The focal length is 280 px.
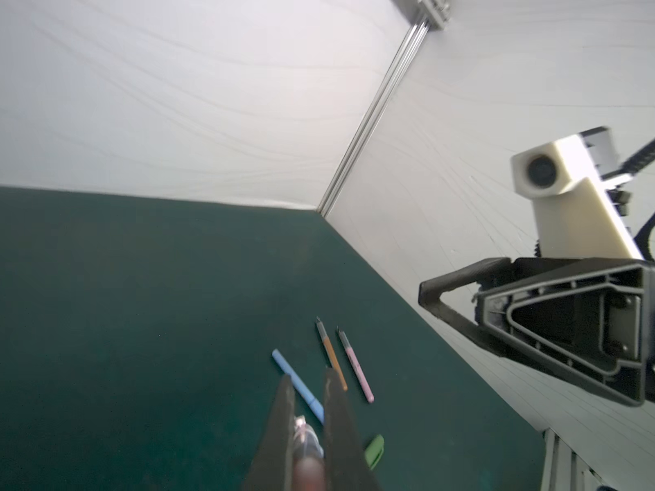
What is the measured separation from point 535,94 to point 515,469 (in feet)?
2.112

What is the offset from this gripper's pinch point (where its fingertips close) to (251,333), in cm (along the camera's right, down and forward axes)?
(-10.4, 7.4, 30.8)

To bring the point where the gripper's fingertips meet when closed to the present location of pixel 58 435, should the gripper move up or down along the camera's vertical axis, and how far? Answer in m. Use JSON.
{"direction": "down", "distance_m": 0.106}

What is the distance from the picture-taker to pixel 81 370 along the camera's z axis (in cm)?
26.0

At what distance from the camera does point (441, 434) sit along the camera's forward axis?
44.9 cm

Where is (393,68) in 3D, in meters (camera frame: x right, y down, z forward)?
(0.176, -0.453, 0.759)

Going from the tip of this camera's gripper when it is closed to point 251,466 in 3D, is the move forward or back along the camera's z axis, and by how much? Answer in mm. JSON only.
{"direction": "back", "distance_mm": 31}

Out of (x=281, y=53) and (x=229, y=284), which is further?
(x=281, y=53)

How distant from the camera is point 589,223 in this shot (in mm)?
186

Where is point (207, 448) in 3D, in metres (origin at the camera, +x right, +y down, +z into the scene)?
(-0.122, 0.190, 0.272)

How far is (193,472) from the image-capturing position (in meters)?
0.253

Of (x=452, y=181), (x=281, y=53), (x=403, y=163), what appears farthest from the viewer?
(x=403, y=163)

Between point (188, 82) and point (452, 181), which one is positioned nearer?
point (188, 82)

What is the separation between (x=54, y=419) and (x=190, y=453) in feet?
0.400

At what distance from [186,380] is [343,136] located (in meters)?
0.698

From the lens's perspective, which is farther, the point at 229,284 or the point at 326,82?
the point at 326,82

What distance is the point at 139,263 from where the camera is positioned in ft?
1.284

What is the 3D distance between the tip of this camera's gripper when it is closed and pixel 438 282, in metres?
0.126

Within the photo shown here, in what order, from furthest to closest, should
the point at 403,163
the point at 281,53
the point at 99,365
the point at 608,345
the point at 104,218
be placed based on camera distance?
the point at 403,163 → the point at 281,53 → the point at 104,218 → the point at 99,365 → the point at 608,345

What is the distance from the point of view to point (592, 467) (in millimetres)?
580

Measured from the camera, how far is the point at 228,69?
486 mm

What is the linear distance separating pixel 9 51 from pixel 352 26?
59.4 cm

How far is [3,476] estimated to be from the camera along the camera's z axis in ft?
0.619

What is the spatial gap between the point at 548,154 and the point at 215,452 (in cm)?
36.2

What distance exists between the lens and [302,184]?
0.815 metres

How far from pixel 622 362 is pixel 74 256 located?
1.721ft

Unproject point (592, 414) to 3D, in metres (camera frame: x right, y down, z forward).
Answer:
(0.488, 0.293, 0.576)
